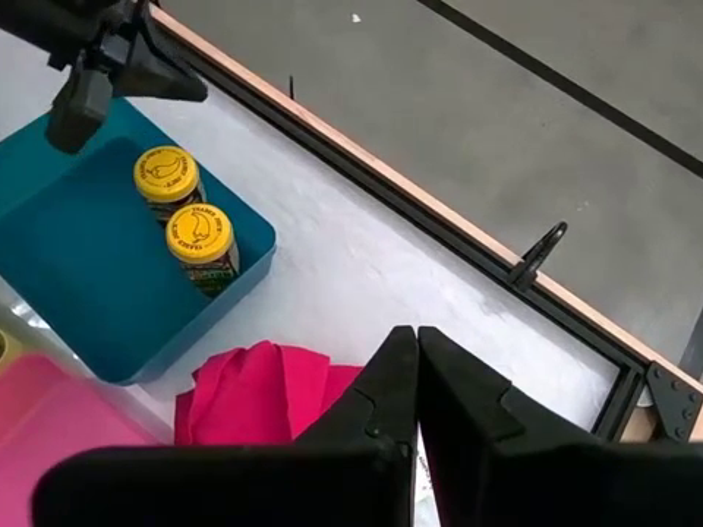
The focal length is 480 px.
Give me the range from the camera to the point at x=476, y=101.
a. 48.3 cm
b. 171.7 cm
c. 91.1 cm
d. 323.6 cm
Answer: b. 171.7 cm
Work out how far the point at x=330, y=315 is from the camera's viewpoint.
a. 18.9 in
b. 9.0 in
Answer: a. 18.9 in
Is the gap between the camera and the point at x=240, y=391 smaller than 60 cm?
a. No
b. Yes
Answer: b. Yes
